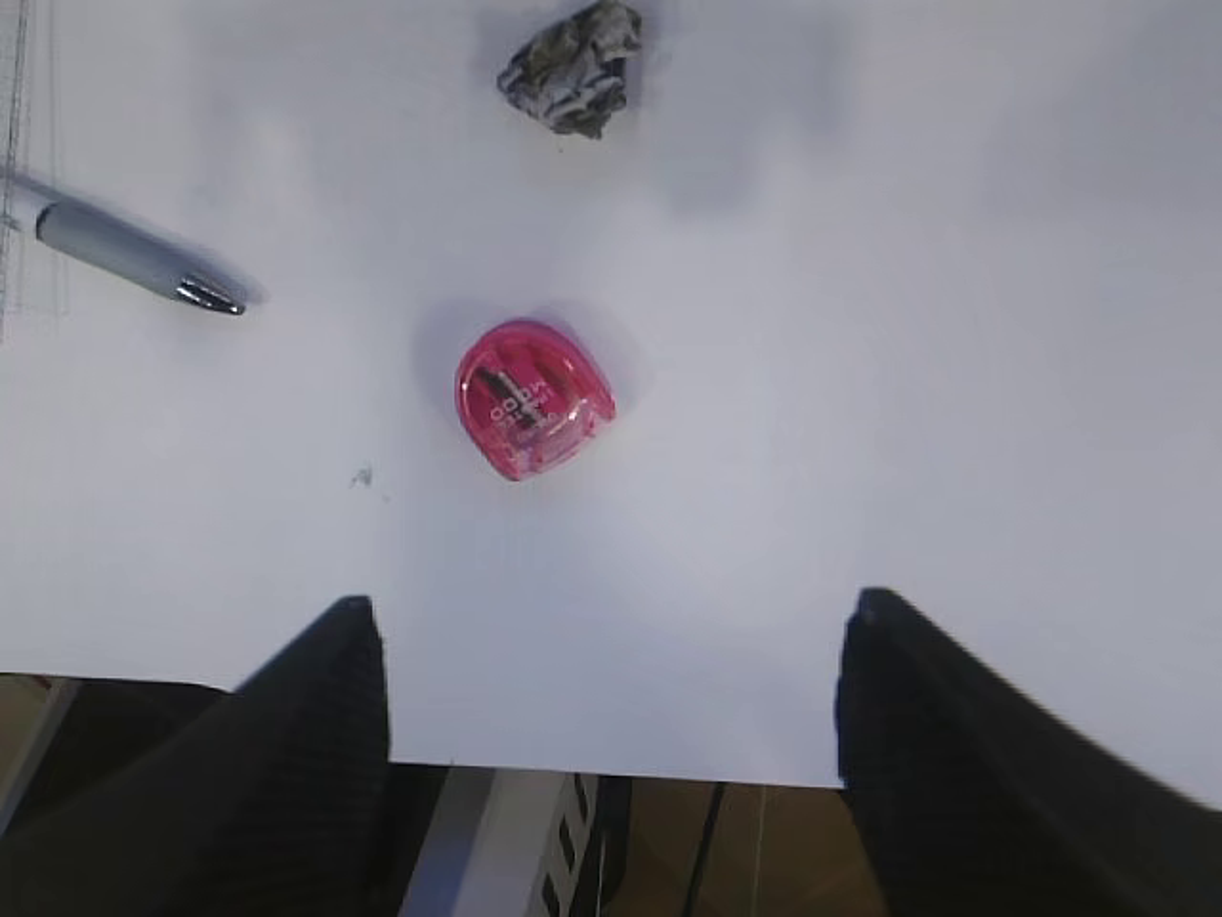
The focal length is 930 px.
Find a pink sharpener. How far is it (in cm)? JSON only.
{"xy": [531, 400], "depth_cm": 25.0}
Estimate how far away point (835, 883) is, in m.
1.207
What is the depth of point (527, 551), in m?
0.279
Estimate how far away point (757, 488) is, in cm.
27.0
